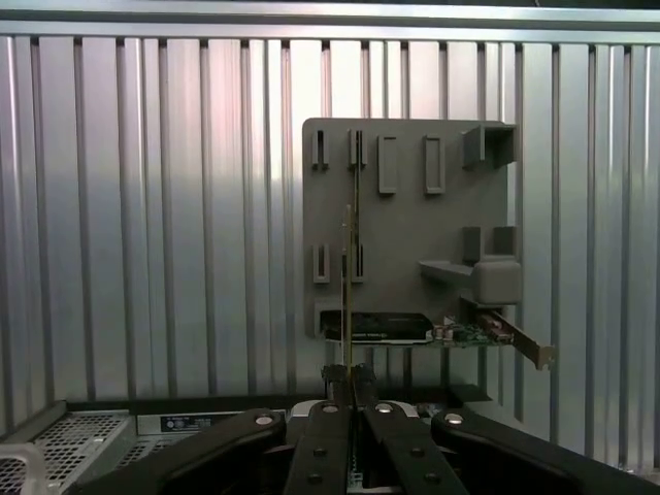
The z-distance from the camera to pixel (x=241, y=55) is 40 centimeters.
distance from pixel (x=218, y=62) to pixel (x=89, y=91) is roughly 13 centimeters
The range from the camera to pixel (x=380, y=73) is 41 centimeters.
